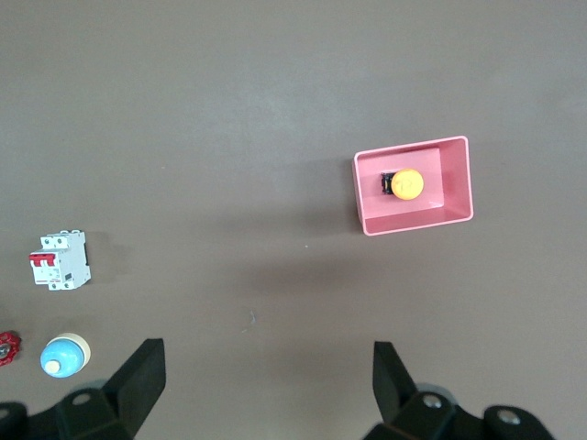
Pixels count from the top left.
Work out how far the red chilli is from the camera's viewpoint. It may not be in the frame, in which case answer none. none
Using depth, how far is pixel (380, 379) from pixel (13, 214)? 0.596 m
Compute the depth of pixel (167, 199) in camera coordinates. 0.519 m
